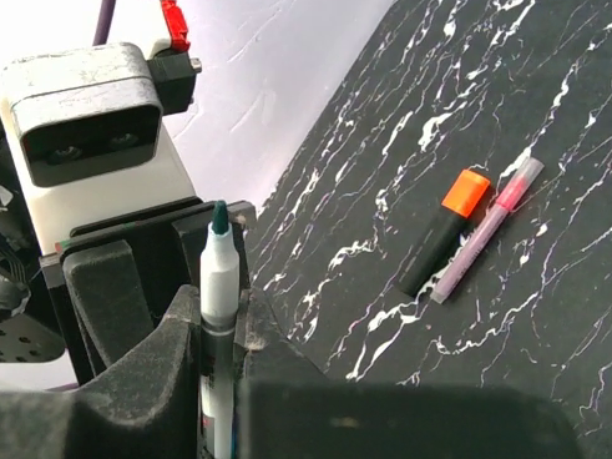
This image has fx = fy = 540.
**How long is a straight line from the fingertips to the white-grey pen? [centimeters] Format: JSON**
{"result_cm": 3.9}

